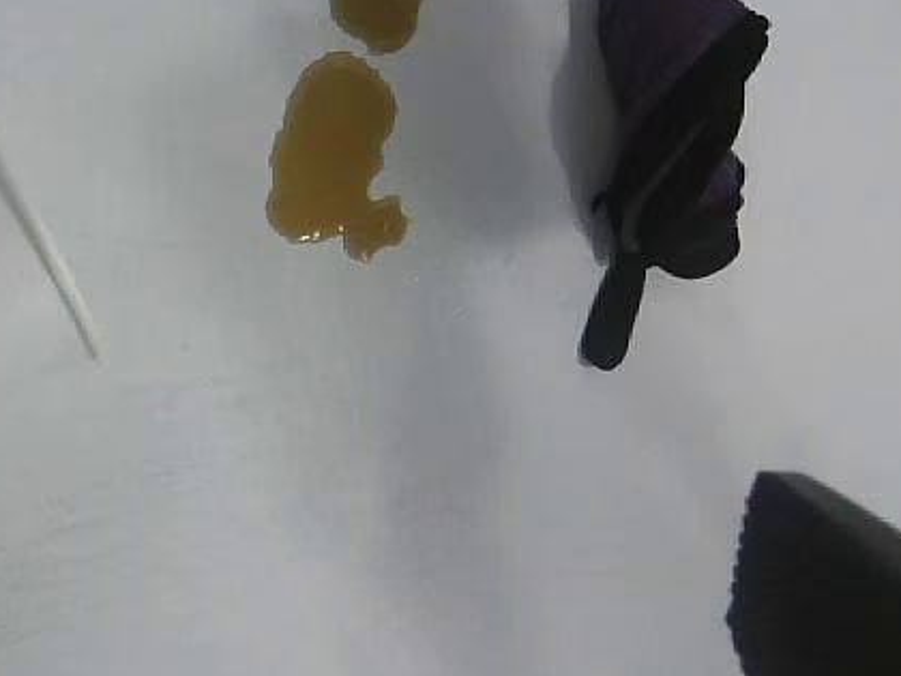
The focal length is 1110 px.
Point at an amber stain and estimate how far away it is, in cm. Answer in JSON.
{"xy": [342, 108], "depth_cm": 30.0}
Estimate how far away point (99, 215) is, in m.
0.271
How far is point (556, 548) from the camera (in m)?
0.357
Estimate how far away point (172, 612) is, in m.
0.291
